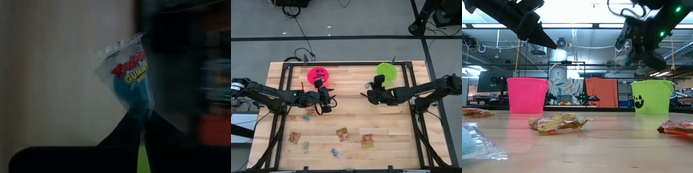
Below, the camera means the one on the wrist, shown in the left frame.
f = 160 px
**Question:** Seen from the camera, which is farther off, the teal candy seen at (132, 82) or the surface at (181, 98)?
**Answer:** The surface at (181, 98)

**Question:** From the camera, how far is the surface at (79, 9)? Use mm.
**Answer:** 275 millimeters

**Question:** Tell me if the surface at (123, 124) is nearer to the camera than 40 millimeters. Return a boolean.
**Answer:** False

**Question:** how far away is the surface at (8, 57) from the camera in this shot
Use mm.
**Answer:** 188 millimeters

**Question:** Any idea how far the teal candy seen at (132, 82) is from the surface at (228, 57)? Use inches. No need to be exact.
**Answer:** 99 inches

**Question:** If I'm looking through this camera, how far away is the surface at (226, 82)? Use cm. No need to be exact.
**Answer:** 203 centimeters

